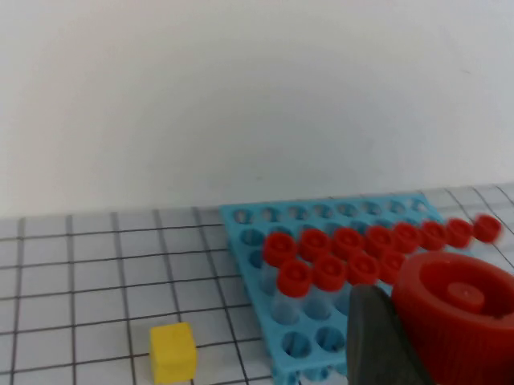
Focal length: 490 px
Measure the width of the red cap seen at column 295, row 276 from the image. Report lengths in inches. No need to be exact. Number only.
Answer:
1
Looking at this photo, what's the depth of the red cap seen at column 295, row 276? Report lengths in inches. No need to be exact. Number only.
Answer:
17
